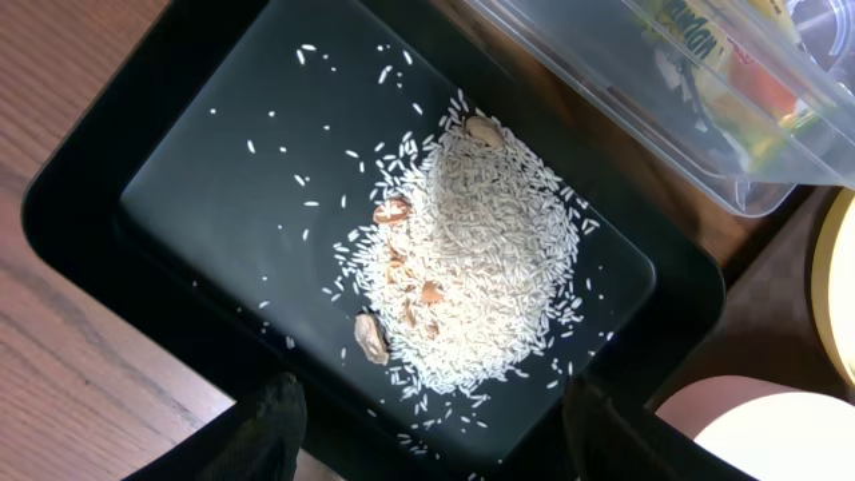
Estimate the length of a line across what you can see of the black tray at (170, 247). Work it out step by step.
Real size: about 24.8 cm
Edge pixels: (135, 53), (552, 377)
Size in the image = sqrt((552 - 135)^2 + (377 - 53)^2) = 528 px
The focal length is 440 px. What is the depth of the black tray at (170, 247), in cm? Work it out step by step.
Depth = focal length * real size / size in the image = 440 * 24.8 / 528 = 20.7 cm
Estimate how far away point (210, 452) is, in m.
0.06
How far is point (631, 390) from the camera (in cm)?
21.5
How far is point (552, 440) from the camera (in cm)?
23.4
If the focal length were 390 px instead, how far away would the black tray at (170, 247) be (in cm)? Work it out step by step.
Depth = focal length * real size / size in the image = 390 * 24.8 / 528 = 18.3 cm
